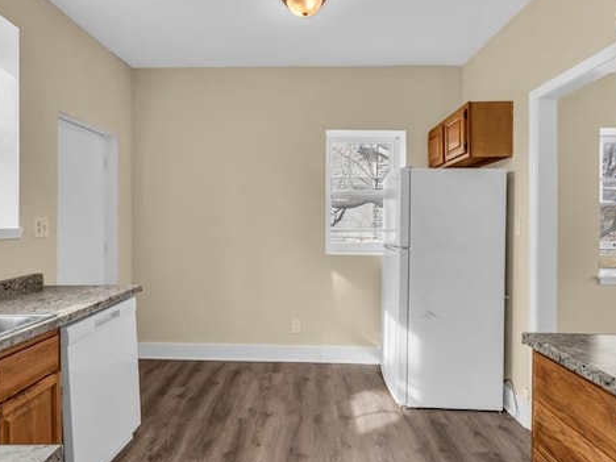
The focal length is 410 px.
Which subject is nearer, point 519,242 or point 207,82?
point 519,242

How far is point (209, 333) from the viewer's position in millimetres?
3808

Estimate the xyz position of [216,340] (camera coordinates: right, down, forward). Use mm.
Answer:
(-846, 1008, 3803)

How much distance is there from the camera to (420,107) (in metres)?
3.75

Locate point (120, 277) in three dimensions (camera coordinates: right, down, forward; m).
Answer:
(-1.64, 0.40, 3.58)

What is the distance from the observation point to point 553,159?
2.55 meters

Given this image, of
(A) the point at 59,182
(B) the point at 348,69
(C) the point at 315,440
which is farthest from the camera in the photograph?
(B) the point at 348,69

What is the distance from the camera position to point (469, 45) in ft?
10.8

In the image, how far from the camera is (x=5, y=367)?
1.43m

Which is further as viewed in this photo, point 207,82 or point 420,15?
point 207,82

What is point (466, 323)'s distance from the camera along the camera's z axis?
2.87 m

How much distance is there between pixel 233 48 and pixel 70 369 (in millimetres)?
2622

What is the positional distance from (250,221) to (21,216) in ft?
6.03

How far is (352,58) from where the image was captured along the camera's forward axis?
3545 mm

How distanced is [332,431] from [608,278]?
92.9 inches

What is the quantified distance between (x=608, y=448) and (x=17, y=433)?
1927 millimetres

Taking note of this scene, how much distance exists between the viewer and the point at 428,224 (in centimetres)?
287

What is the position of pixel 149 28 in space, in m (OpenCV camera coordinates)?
(-1.15, -1.47, 2.99)

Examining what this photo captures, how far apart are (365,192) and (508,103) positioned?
1.42 m

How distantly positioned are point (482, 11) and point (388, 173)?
4.92 feet

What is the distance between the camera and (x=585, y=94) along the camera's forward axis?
10.3 ft

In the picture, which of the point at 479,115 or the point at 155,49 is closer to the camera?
the point at 479,115

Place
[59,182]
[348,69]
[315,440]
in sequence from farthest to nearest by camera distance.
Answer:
[348,69] > [59,182] > [315,440]
